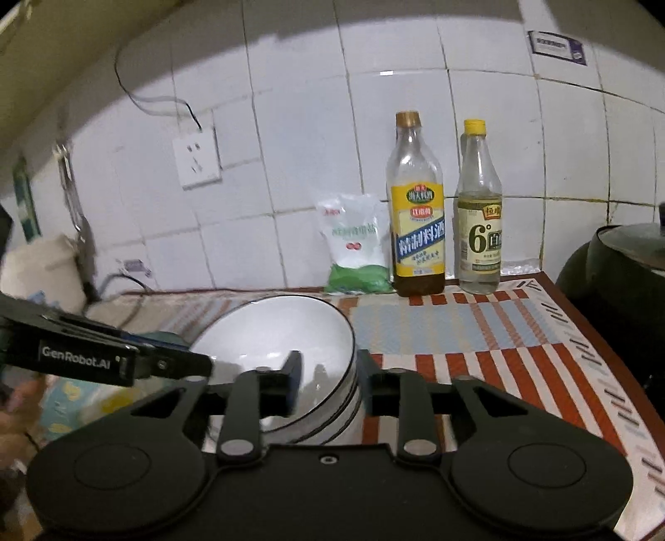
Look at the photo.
**Does pixel (x=145, y=477) lie beyond 7 centimetres of the camera? (yes/no)**
No.

**Tell me the depth offset from pixel (x=535, y=173) to pixel (x=92, y=157).**
My estimate is 11.1 centimetres.

**how about pixel (x=523, y=156), is it farther than 80 centimetres from the camera
(yes/no)**
No.

**camera-to-pixel (x=403, y=83) minus camera-to-pixel (x=199, y=393)?**
Roughly 29.2 centimetres.

**Pixel (x=222, y=65) — depth?**
That's 39.1 centimetres.

**Using depth, how far is pixel (x=92, y=157) from pixel (x=403, y=83)?**
Straight line: 64.9 centimetres.

**Using depth, how far is pixel (x=535, y=173) from pixel (x=523, y=156)?**
The distance is about 3.5 centimetres.

